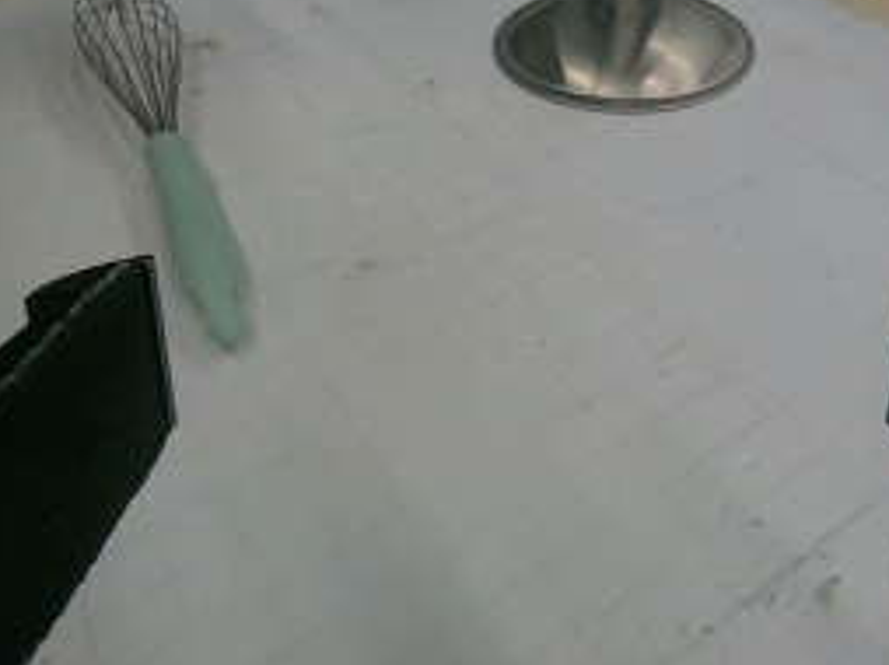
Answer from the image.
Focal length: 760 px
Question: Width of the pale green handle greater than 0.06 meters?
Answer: No

